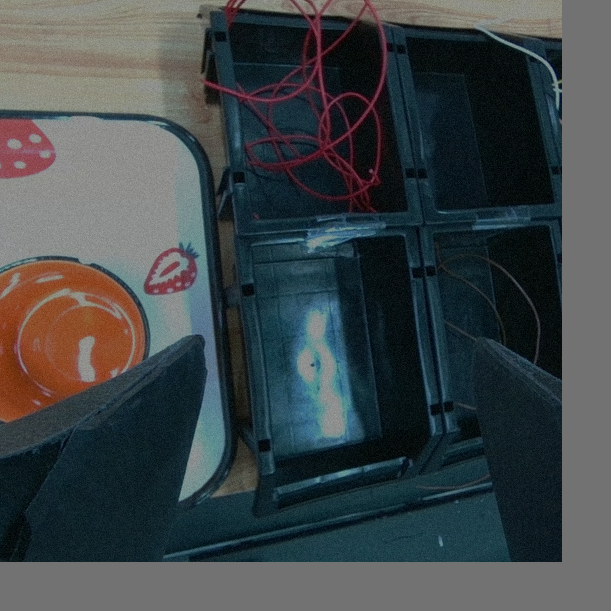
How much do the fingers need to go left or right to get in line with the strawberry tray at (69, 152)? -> 7.2 inches left
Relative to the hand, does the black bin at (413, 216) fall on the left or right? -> right
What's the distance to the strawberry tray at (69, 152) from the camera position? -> 13.3 inches
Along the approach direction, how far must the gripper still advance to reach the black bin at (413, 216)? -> 6.4 inches
